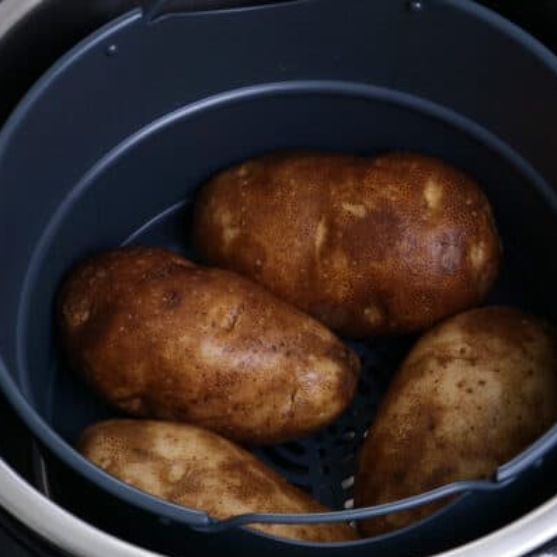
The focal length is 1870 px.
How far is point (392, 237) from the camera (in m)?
0.635
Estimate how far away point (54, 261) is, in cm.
65.4
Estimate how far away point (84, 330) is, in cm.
62.6
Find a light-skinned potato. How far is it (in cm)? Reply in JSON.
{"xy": [204, 473], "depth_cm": 58.9}
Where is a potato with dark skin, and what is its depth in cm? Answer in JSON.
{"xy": [354, 237], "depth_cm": 63.7}
